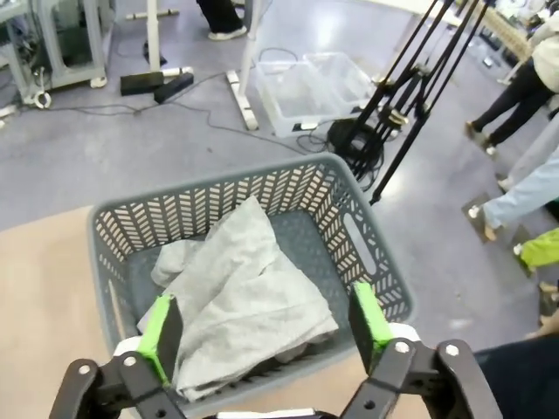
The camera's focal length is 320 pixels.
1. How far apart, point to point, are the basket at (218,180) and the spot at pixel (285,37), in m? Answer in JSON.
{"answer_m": 2.47}
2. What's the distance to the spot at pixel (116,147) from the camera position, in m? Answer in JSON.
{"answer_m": 1.50}
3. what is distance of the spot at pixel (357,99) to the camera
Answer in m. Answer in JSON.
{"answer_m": 1.93}
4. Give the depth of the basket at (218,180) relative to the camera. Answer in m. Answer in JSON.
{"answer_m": 0.34}
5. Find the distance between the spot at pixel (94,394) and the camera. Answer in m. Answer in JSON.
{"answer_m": 0.08}
